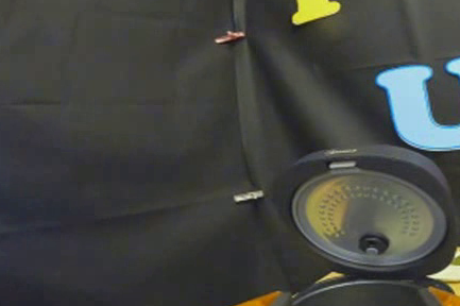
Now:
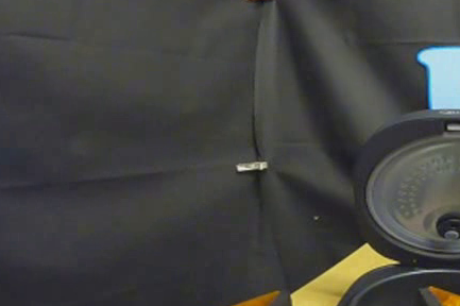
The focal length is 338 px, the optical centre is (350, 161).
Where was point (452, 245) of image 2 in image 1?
[379, 260]
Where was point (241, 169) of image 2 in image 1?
[239, 199]
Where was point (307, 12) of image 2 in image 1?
[274, 48]
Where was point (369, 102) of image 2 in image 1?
[341, 129]
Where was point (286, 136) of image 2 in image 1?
[275, 166]
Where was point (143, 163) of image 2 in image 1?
[148, 202]
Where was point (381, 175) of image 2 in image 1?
[300, 206]
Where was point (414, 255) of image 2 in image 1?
[350, 269]
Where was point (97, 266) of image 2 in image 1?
[118, 293]
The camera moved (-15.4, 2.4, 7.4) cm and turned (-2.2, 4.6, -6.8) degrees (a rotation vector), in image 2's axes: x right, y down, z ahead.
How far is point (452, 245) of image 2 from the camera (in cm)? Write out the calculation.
Match in image 1: (379, 260)
Lens distortion: too large to triangulate
Depth by eye ≈ 42.9 cm
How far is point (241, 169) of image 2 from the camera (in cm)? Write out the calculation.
Match in image 1: (239, 199)
Lens distortion: too large to triangulate
Depth by eye ≈ 108.5 cm
